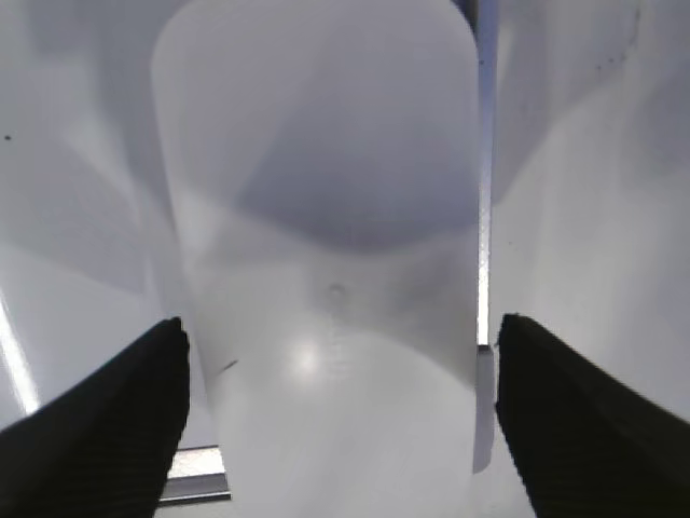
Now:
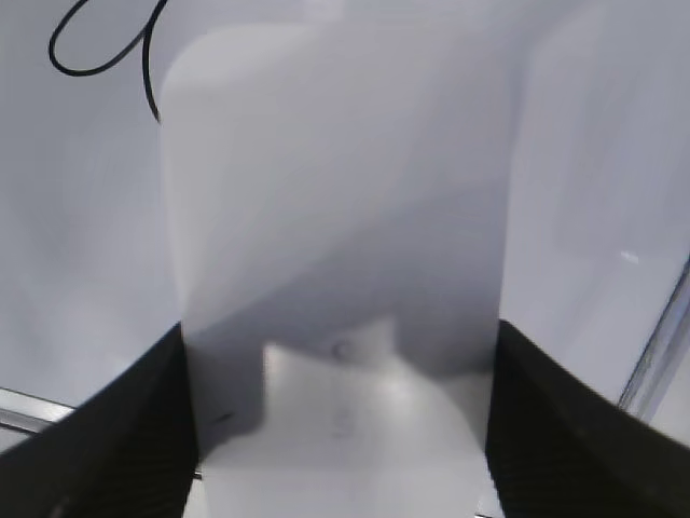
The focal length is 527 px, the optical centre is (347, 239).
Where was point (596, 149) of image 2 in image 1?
out of view
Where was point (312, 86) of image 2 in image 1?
out of view
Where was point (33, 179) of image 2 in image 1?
out of view
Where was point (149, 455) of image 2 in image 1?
on the gripper
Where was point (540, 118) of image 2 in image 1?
out of view
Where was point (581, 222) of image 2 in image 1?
out of view
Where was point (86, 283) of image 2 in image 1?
out of view
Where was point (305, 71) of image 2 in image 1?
out of view
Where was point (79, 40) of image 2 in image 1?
out of view
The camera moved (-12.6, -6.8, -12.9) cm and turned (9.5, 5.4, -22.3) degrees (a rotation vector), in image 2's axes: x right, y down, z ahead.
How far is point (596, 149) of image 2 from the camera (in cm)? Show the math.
In image 1: out of view, so can't triangulate
Estimated depth ~ 23.8 cm
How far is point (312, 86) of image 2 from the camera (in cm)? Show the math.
In image 1: out of view, so can't triangulate
Estimated depth ~ 9.1 cm
